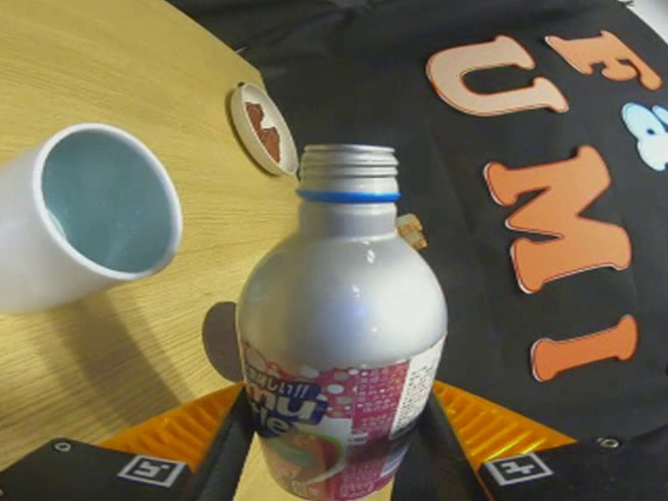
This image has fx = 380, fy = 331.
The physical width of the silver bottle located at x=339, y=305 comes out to 2.5 in.
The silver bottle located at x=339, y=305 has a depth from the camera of 3.8 in.
